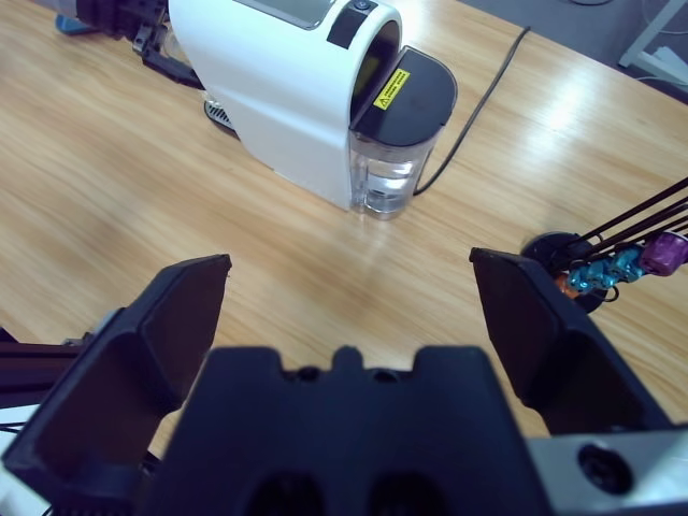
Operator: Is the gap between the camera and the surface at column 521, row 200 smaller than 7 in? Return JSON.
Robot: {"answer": false}
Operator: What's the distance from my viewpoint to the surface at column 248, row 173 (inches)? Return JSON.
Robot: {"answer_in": 18.1}
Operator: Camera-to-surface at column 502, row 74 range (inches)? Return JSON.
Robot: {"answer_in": 18.9}
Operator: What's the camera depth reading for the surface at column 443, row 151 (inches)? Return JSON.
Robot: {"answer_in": 18.1}
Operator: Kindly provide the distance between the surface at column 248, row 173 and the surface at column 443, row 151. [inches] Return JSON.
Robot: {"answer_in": 11.1}
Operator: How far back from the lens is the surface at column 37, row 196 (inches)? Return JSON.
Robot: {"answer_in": 18.1}
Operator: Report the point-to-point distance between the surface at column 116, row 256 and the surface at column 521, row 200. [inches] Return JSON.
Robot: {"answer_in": 22.0}
